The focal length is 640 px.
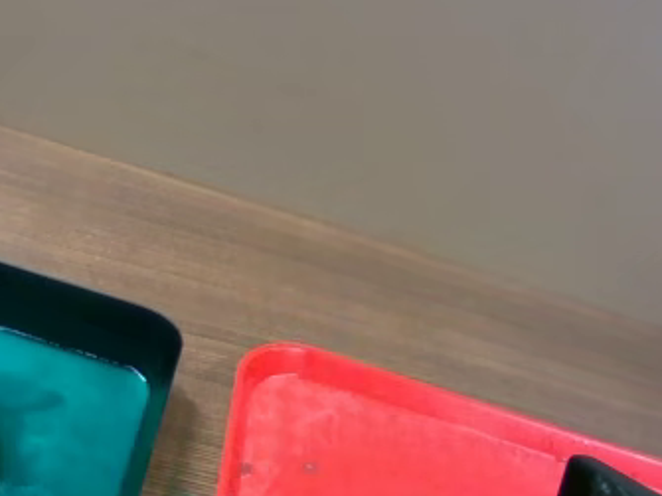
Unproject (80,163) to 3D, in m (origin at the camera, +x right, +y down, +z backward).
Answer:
(-0.229, -0.078, -0.560)

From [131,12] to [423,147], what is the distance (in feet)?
0.94

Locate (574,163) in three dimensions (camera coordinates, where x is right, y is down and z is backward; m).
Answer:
(0.223, -0.079, -0.637)

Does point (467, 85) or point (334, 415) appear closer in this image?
point (334, 415)

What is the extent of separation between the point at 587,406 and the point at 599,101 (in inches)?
10.66

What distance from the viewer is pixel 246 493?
31.0cm

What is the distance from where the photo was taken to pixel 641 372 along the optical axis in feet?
2.00

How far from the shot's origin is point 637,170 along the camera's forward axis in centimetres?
64.7

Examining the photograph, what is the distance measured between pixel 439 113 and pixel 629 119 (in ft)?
0.56

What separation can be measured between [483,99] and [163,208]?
300 mm

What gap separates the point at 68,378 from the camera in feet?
1.06

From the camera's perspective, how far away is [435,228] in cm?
65.6

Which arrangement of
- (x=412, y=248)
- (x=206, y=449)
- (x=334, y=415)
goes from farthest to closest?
(x=412, y=248) > (x=334, y=415) > (x=206, y=449)

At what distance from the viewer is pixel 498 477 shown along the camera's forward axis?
396 millimetres

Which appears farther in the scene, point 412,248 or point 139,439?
point 412,248

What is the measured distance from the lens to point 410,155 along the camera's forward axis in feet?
2.02

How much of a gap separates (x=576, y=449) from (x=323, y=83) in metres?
0.35

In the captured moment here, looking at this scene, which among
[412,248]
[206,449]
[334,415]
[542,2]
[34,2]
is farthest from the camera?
[412,248]

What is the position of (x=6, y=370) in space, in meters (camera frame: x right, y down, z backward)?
(-0.168, 0.064, -0.311)

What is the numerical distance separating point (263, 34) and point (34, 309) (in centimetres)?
32.5

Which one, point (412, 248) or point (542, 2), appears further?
point (412, 248)

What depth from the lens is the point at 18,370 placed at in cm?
31.4

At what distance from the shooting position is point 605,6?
0.57 m
